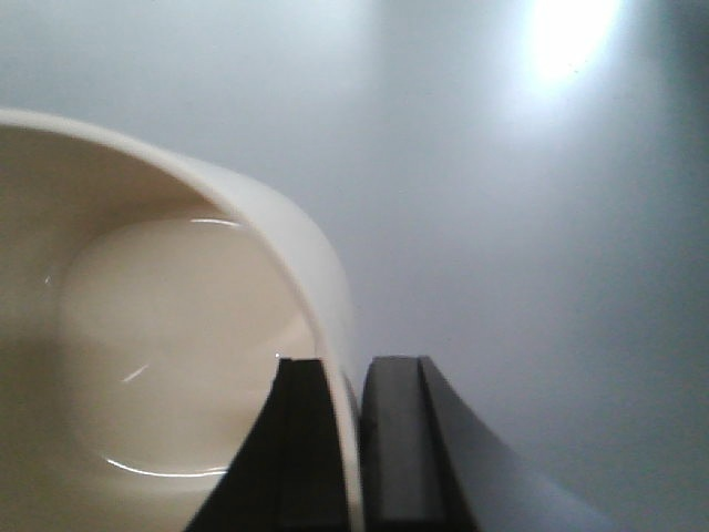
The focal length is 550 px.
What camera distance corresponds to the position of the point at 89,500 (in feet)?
0.517

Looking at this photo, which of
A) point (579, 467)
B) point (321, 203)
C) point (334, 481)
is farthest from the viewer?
point (321, 203)

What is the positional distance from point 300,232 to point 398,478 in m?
0.210

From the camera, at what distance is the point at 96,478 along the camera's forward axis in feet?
0.531

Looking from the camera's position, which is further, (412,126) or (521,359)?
(412,126)

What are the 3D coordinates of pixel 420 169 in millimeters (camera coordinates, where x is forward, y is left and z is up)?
(1340, -166, 196)

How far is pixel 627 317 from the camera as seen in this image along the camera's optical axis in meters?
1.106

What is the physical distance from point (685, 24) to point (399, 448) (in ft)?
5.975

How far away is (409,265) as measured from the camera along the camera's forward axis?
1208mm

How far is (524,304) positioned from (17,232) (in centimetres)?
109.9

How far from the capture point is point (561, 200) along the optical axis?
4.148 ft

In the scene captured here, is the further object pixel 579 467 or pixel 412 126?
pixel 412 126

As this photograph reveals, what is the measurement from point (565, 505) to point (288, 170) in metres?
1.309

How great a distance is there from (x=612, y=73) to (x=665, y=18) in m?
0.285

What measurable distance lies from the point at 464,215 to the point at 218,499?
1228 millimetres

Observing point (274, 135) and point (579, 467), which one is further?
point (274, 135)

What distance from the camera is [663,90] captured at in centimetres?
140.3

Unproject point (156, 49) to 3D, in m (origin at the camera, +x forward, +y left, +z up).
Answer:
(1.554, 0.551, 0.563)

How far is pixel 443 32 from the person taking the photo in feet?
5.087

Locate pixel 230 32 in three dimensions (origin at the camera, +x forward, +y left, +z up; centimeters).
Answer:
(158.4, 34.9, 62.2)

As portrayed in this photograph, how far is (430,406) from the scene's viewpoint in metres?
0.096

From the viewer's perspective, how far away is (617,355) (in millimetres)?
1070

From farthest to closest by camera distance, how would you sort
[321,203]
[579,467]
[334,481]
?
[321,203], [579,467], [334,481]
